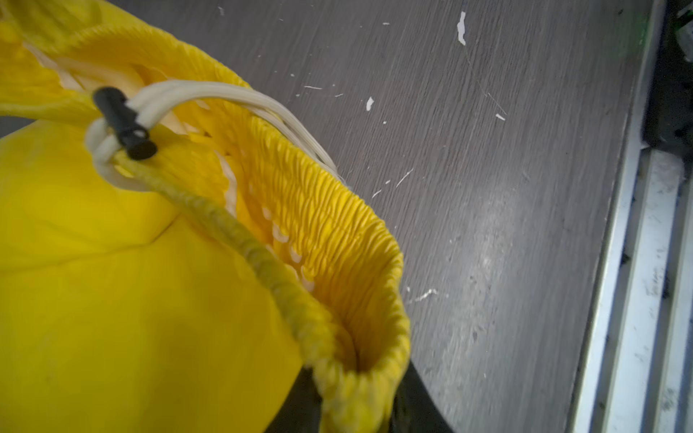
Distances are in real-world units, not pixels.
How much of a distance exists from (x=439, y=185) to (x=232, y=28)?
25.4cm

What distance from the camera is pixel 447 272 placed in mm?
191

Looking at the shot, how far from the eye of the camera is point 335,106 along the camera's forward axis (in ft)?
0.731

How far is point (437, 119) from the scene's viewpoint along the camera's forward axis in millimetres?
213

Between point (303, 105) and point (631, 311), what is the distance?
300 millimetres

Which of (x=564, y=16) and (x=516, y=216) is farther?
(x=564, y=16)

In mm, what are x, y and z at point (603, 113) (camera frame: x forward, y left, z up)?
(203, -209, 73)

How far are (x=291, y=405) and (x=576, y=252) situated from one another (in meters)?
0.226

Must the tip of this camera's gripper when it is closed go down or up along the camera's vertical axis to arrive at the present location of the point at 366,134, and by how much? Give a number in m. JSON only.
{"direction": "up", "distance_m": 0.112}

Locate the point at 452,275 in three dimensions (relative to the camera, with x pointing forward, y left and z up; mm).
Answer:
(190, -77, -50)

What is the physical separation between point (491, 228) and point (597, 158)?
0.338 feet

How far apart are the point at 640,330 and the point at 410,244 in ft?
0.561

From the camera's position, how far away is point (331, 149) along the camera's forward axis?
0.216 m

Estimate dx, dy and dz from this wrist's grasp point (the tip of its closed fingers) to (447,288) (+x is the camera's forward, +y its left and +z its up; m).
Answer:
(0.095, -0.073, -0.008)

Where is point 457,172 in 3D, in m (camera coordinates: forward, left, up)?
(0.204, -0.086, 0.027)

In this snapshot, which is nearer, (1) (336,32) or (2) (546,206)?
(2) (546,206)

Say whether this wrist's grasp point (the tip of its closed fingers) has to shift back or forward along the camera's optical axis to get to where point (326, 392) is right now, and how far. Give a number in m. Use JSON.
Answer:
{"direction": "back", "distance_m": 0.033}

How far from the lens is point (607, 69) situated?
20.9 centimetres

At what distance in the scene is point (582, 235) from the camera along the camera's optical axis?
0.188m

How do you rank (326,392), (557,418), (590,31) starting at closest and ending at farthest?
(326,392) < (557,418) < (590,31)

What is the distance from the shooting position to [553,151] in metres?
0.201

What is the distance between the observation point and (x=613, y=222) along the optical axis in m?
0.188

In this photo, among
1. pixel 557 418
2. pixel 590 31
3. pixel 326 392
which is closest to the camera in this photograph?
pixel 326 392

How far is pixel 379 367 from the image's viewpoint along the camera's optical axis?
6.9cm

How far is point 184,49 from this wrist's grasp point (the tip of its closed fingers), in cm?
14.1
